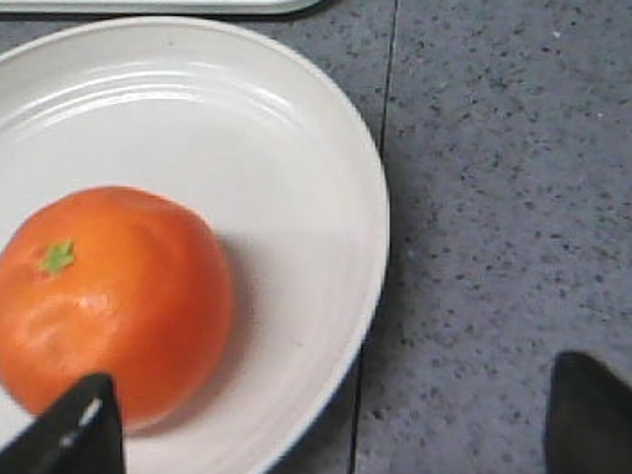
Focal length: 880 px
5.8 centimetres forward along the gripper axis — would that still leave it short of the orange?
yes
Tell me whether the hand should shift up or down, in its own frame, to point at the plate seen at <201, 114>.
down
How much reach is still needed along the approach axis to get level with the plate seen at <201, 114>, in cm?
roughly 23.0 centimetres
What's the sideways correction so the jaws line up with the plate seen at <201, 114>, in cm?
left by 5.3 centimetres
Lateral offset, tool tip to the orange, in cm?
left by 6.2 centimetres
